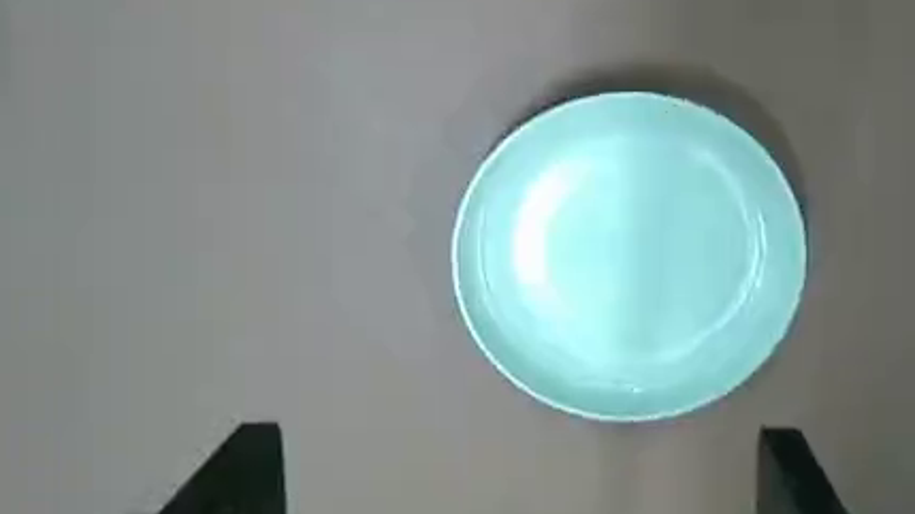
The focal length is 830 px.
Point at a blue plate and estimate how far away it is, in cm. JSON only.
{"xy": [630, 239], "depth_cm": 48.8}
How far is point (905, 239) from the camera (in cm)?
48.7
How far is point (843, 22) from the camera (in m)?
0.458
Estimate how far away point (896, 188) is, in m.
0.479
